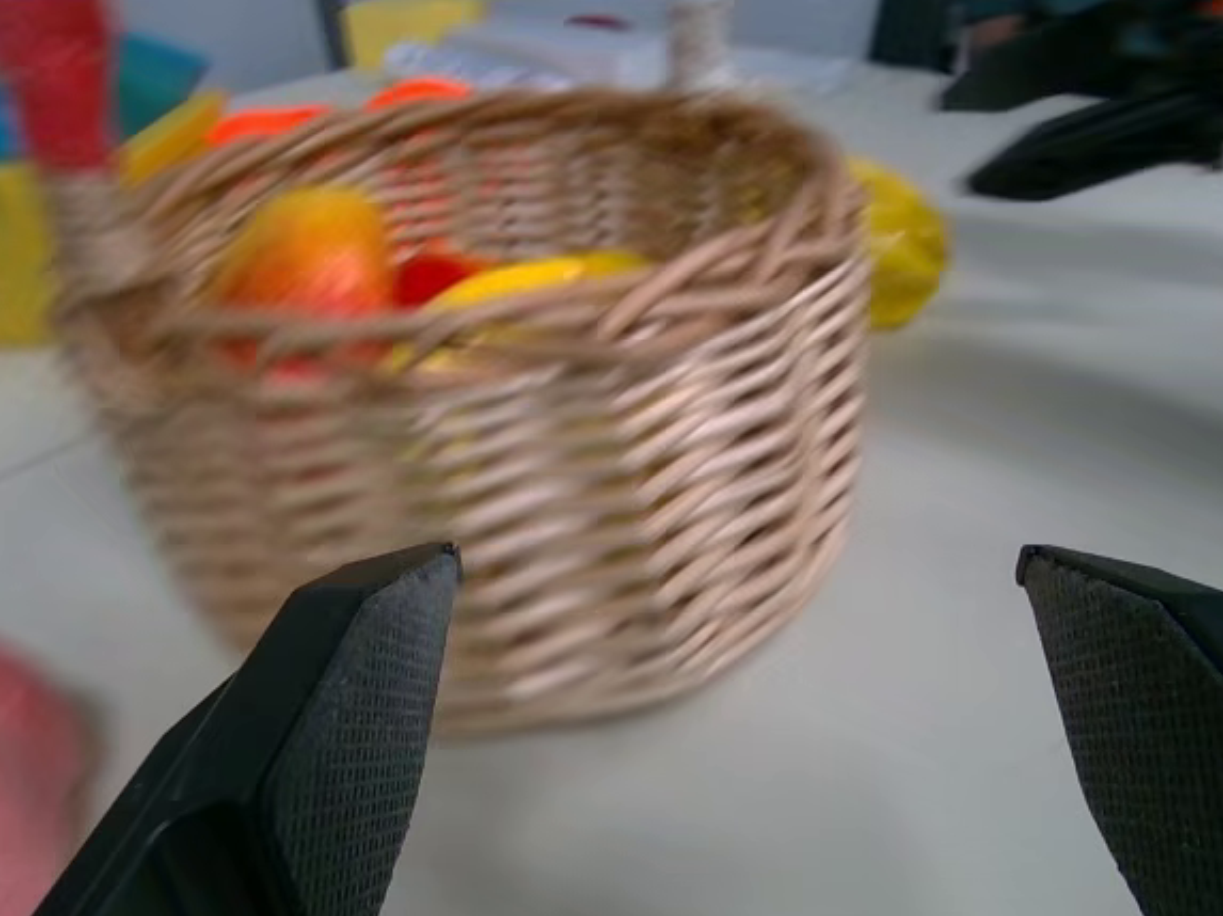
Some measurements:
the basket physical width = 16.3 cm
lens-to-glossy yellow ridged fruit seen at (910, 244) distance = 34.5 cm
